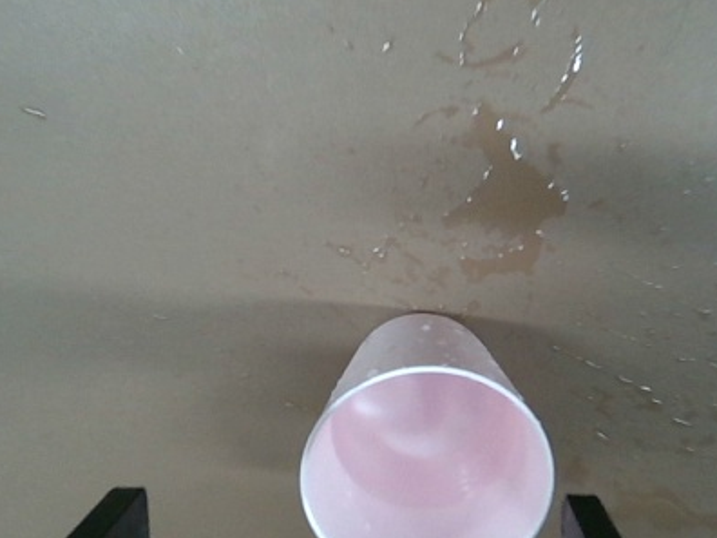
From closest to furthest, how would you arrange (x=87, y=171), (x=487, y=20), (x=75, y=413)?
(x=487, y=20), (x=87, y=171), (x=75, y=413)

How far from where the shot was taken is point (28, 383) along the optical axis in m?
0.304

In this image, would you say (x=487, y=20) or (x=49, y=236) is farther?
(x=49, y=236)

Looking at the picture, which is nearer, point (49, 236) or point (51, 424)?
point (49, 236)

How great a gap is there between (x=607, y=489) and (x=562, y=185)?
0.136 metres

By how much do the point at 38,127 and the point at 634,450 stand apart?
0.907 feet

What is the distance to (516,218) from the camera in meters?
0.274

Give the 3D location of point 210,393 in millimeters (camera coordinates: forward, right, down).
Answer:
(300, -62, 53)

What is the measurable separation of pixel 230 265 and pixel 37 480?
0.134 metres

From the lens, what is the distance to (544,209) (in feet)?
0.893

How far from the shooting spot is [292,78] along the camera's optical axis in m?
0.266

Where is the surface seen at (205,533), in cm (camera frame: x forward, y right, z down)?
(31.8, -6.8, 11.8)

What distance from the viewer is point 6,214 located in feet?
0.939

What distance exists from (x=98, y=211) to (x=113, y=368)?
0.219 ft

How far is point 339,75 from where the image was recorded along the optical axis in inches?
10.41

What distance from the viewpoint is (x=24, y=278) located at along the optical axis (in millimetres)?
292

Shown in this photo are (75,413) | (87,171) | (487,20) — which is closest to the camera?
(487,20)

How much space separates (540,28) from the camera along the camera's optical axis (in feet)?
0.839

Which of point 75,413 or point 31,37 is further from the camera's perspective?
point 75,413

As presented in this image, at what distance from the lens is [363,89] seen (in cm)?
26.5

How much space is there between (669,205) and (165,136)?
19.8 cm

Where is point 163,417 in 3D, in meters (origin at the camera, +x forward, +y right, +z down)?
(0.304, -0.083, 0.063)

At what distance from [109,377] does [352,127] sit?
146 mm
